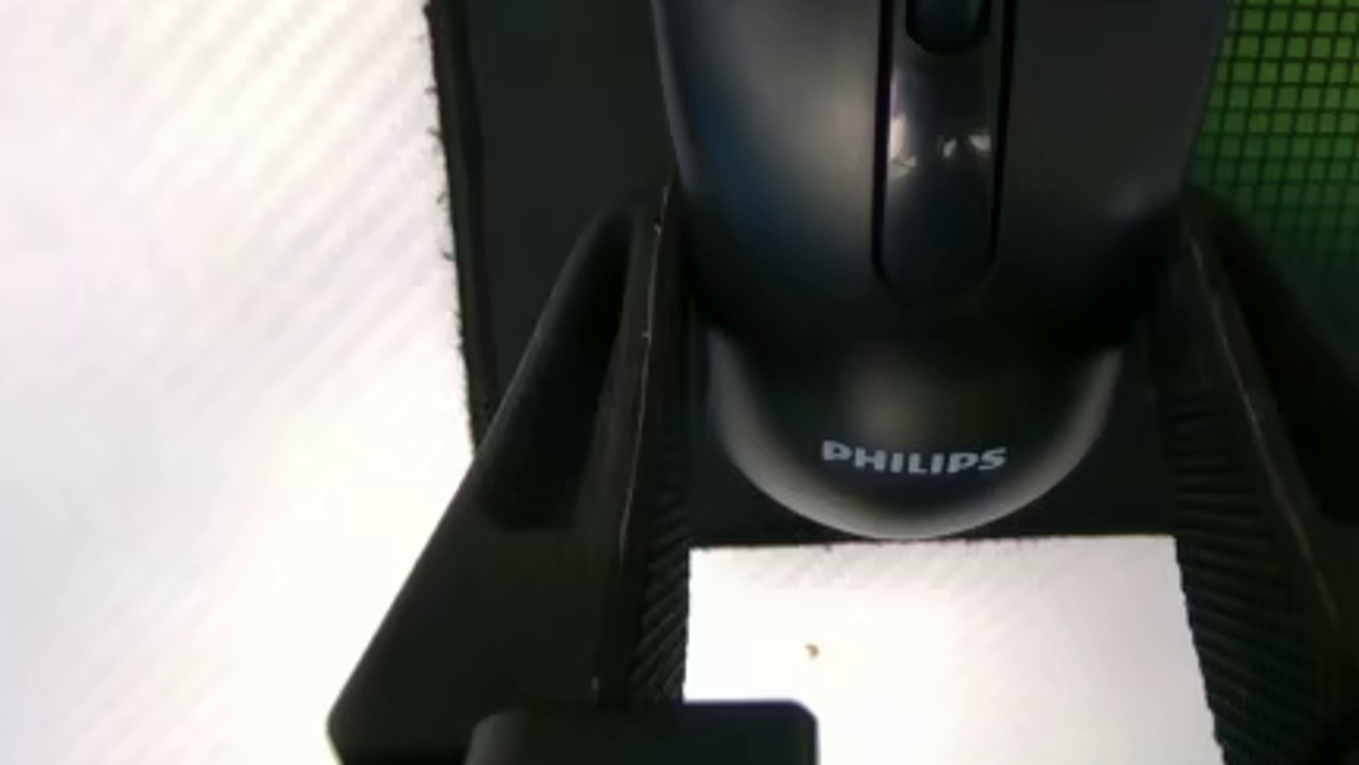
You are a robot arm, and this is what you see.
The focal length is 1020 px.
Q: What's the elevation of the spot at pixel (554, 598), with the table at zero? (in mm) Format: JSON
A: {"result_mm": 78}
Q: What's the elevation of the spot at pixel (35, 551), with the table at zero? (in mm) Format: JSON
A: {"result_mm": 0}
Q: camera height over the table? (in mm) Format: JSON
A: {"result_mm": 140}
